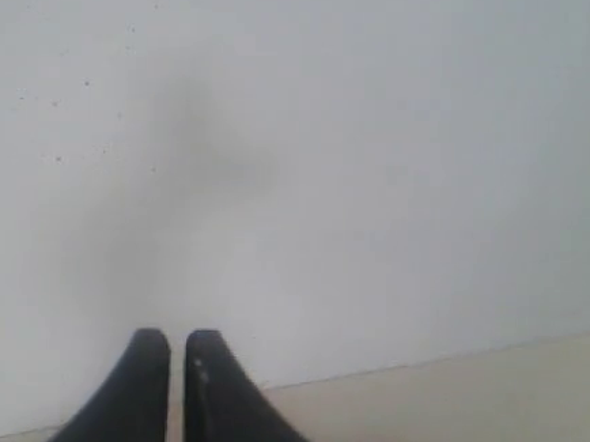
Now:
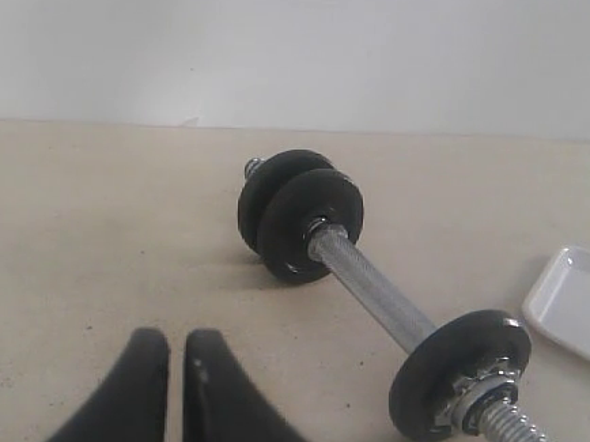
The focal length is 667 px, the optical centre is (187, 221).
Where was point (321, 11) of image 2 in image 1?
[369, 268]
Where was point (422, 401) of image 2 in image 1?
out of view
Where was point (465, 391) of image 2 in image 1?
out of view
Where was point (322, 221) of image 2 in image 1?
out of view
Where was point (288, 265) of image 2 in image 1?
out of view
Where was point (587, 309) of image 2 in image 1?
out of view
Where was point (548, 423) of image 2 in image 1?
out of view
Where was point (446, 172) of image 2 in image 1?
[535, 401]
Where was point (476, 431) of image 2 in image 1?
out of view
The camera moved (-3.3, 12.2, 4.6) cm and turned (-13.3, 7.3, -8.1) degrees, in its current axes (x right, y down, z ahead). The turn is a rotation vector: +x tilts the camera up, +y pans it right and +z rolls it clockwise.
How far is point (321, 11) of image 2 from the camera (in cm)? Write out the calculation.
Match in image 1: (369, 268)
Lens distortion: small
Without the rotation = (369, 268) rotated by (13.3, -7.3, 8.1) degrees = (284, 132)
Parallax in y = 132 − 11 = 121 px
Pixels from centre = 132 − 221 = -89 px
Depth = (focal length × move down − pixels from centre × move ahead) ÷ parallax = (667 × 12.2 − (-89) × 4.6) ÷ 121 = (8137.4 − (-409.4)) ÷ 121 = 8546.8 ÷ 121 = 70.6 cm
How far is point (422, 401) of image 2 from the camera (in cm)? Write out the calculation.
Match in image 1: out of view, so can't triangulate
Depth ≈ 36.8 cm
